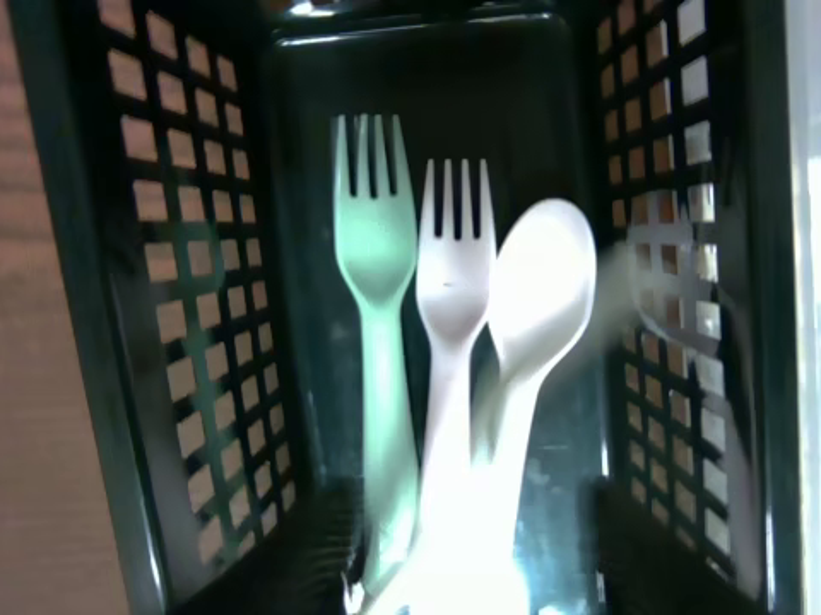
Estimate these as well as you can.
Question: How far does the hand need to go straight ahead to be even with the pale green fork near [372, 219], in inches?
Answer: Approx. 3.7 in.

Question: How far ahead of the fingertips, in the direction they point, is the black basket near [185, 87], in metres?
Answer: Estimated 0.064 m.

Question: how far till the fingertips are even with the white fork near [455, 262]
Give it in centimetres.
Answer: Roughly 8.9 cm.

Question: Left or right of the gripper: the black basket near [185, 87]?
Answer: Pretty sure it's left.

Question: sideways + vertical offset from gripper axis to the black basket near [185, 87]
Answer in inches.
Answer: The gripper should go 2.5 in to the left and 2.4 in up.

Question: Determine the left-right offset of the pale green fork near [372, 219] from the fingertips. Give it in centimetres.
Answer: It comes to 2.8 cm to the left.

